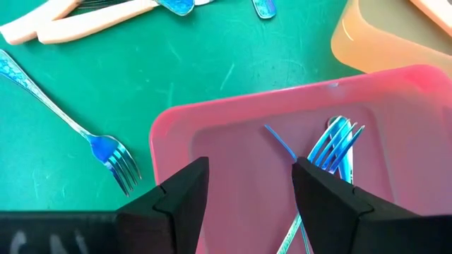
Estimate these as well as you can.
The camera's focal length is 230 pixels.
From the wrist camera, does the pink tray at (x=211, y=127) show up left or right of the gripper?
Left, I think.
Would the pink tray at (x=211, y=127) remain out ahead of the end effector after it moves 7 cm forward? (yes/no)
yes
